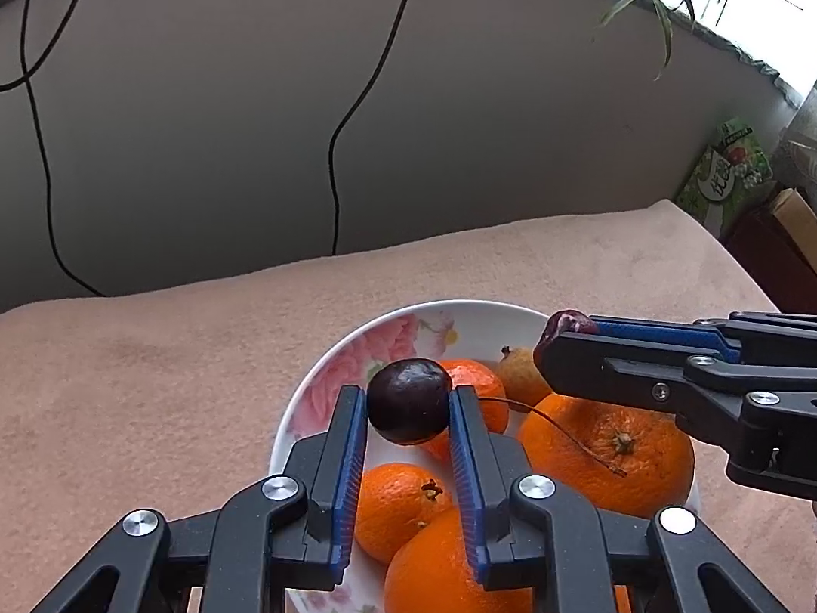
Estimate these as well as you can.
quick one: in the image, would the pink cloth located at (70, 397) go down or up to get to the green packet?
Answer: up
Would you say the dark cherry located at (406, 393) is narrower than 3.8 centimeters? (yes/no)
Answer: Yes
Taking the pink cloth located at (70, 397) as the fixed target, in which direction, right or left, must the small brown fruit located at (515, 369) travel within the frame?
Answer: left
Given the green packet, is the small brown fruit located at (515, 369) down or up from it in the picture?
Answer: down
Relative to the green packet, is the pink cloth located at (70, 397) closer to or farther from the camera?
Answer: closer
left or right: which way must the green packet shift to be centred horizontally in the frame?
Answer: left
